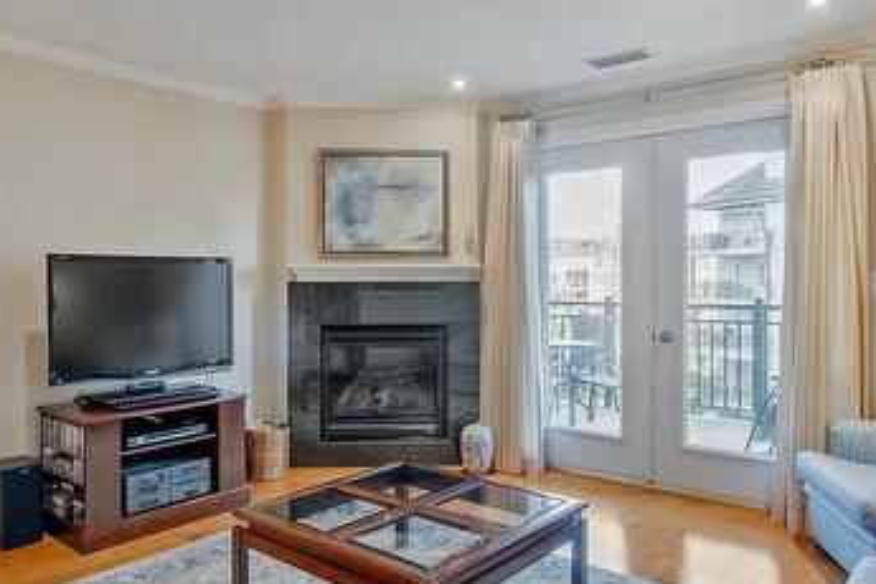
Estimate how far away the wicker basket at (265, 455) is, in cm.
447.7
